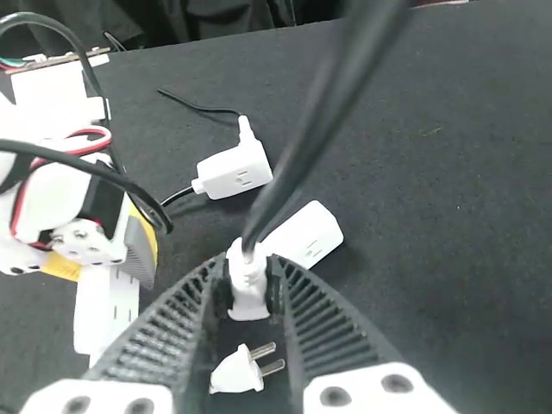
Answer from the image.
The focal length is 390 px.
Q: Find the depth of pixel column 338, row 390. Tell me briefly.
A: It's roughly 7.6 centimeters from the lens.
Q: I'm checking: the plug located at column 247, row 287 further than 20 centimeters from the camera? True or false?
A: False.
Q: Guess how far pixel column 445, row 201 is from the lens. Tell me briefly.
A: It's about 23.5 centimeters away.
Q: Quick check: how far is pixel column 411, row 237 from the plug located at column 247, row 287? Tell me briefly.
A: Somewhere around 13.8 centimeters.
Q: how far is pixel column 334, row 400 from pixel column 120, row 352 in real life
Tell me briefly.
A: I get 4.7 centimeters.
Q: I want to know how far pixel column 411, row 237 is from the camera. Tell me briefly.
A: Depth: 22.7 centimeters.
